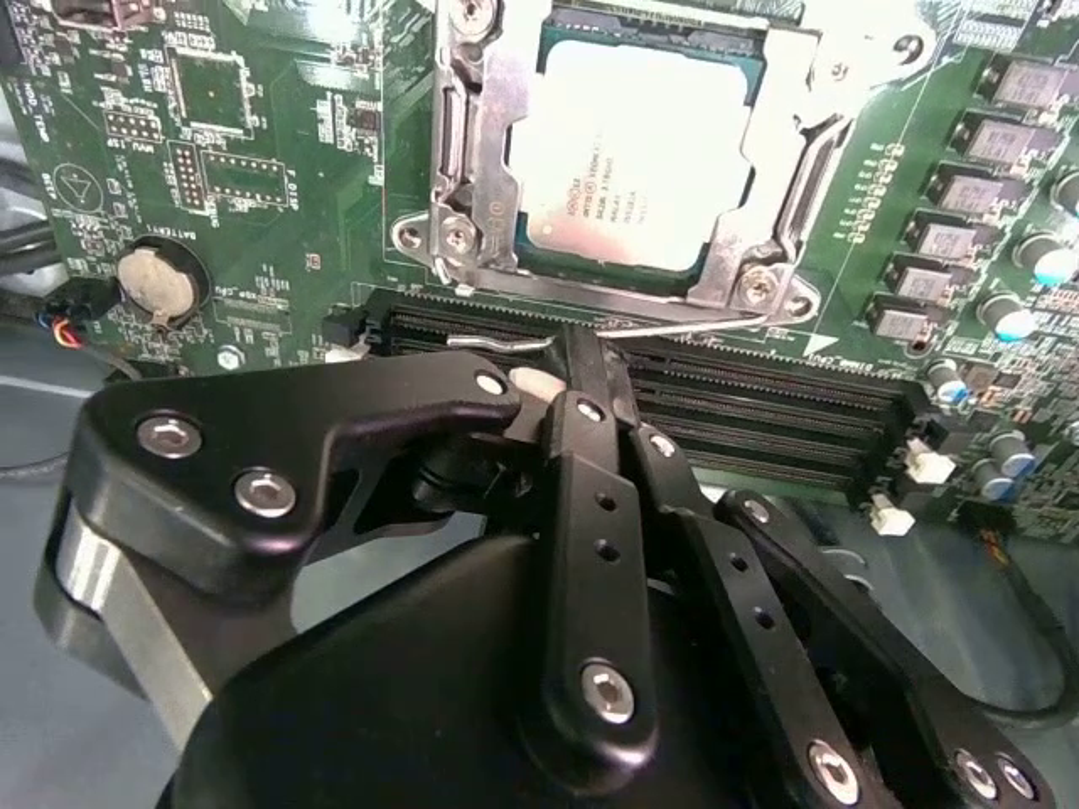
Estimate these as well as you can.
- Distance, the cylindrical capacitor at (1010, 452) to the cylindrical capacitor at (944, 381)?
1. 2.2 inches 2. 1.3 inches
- 2.
